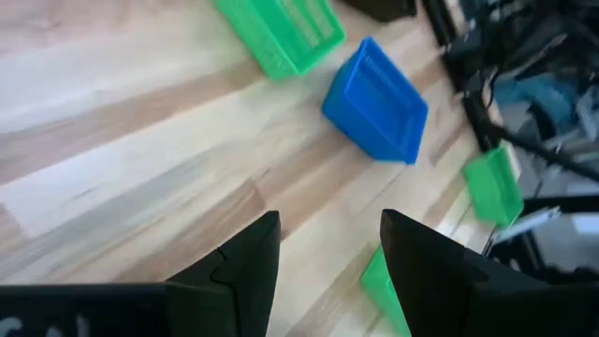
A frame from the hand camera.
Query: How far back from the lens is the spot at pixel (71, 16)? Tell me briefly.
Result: Maybe 0.257 m.
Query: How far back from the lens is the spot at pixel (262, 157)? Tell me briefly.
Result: Maybe 0.353 m.
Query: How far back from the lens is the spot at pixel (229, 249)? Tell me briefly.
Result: Maybe 0.074 m.
